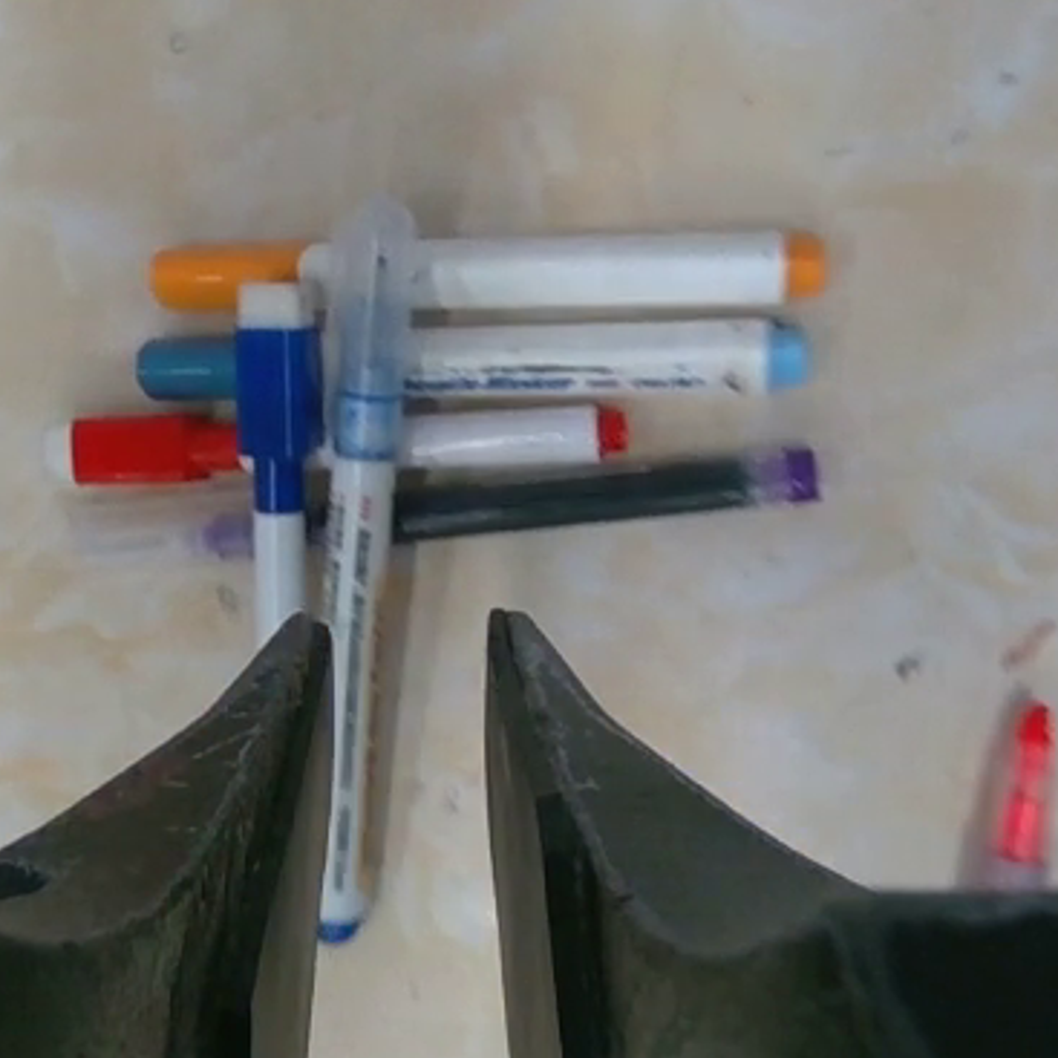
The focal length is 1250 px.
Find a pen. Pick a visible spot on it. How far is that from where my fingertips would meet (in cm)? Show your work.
Where the fingertips would meet: at (411, 639), depth ≈ 14.9 cm
Pen: at (379, 234), depth ≈ 22.3 cm
Forward = object depth − fingertip depth = 22.3 − 14.9 = 7.4 cm
Right of the fingertips ≈ -0.8 cm
Down from the fingertips ≈ -6.2 cm
Distance = √(forward² + right² + down²) = √(7.4² + (-0.8)² + (-6.2)²) = 9.7 cm
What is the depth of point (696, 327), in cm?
21.4
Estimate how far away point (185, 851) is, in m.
0.079
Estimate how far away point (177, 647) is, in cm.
24.7
